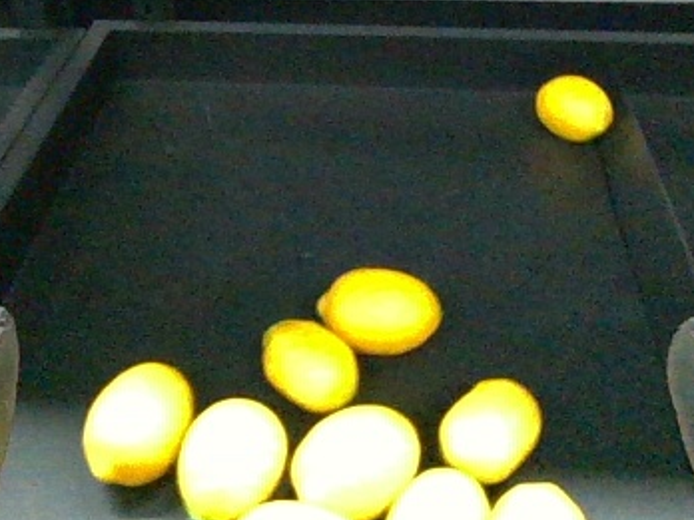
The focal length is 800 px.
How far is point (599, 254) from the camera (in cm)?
70.3
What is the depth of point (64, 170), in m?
0.816
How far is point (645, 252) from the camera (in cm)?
67.4
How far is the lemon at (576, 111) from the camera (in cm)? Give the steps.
True size ≈ 8.4 cm
Edge pixels: (546, 81), (601, 136)
Size in the image = √((601 − 546)² + (136 − 81)²) = 78 px
Depth = focal length × true size / size in the image = 800 × 8.4 / 78 = 86.2 cm
